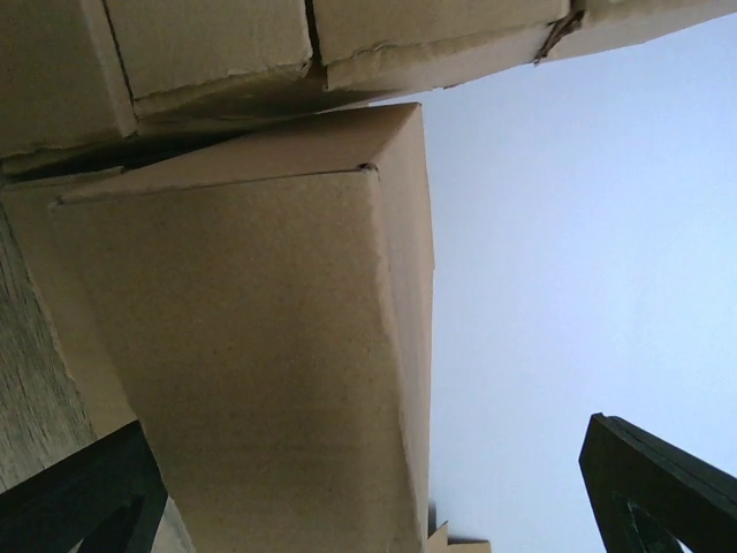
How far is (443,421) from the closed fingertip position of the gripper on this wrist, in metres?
0.550

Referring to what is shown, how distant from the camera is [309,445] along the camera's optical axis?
7.9 cm

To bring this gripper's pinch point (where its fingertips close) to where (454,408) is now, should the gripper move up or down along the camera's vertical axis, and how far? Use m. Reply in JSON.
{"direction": "down", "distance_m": 0.136}

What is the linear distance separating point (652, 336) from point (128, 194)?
22.04 inches

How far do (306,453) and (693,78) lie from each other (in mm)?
504

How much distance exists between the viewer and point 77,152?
0.408 feet

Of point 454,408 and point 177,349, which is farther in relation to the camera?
point 454,408

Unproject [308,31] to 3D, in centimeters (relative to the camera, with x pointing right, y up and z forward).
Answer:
(-1.4, 5.4, 9.8)

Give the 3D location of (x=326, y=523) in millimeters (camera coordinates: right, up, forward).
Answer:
(-9, -47, 87)

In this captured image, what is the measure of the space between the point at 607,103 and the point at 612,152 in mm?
48

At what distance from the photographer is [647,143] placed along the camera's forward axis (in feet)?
1.444

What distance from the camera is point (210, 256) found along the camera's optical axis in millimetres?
67

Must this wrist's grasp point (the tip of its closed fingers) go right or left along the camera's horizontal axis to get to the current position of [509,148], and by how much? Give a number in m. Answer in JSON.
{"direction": "right", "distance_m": 0.144}

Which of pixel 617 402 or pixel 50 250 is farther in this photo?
pixel 617 402

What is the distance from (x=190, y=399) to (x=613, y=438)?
0.077 m

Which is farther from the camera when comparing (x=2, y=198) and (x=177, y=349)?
(x=2, y=198)

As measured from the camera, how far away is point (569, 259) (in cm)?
49.7

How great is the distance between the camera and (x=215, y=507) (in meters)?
0.089

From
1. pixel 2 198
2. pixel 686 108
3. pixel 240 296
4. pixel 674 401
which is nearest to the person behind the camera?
pixel 240 296

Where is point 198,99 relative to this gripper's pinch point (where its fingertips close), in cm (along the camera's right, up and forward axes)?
(-4.5, 8.1, 1.9)

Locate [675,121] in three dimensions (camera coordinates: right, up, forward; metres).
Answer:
(0.290, 0.152, 0.428)

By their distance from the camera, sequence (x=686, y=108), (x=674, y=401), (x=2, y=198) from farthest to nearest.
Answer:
(x=674, y=401), (x=686, y=108), (x=2, y=198)

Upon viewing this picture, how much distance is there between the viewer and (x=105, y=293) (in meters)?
0.073

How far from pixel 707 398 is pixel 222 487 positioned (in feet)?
1.930

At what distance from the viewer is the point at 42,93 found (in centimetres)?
11.8

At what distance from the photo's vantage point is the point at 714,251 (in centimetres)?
45.3

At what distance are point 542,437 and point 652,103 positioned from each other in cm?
40.5
